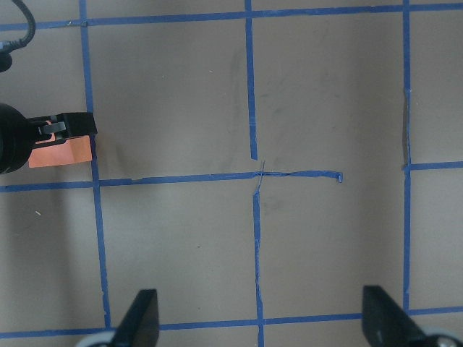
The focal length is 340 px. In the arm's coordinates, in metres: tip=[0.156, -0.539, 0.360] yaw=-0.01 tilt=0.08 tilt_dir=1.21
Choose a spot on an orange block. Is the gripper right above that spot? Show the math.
Orange block: pixel (74, 151)
Spot straight below the gripper: (237, 205)
Gap right in the image ≈ -0.218 m
Gap up in the image ≈ 0.086 m
Image right, in the arm's axes = (cos(yaw), sin(yaw)) = (cos(-0.01), sin(-0.01)) = (1.000, -0.010)
Image up, in the arm's axes = (-sin(yaw), cos(yaw)) = (0.010, 1.000)
Move = gap right × image right + gap up × image up = -0.218 × (1.000, -0.010) + 0.086 × (0.010, 1.000) = (-0.217, 0.088) m
Goal = tip + move = (0.156, -0.539) + (-0.217, 0.088) = (-0.061, -0.451) m
Distance to move = √((-0.217)² + 0.088²) = 0.234 m
Lined up (within 0.02 m)? 0.234 ≥ 0.02, so no
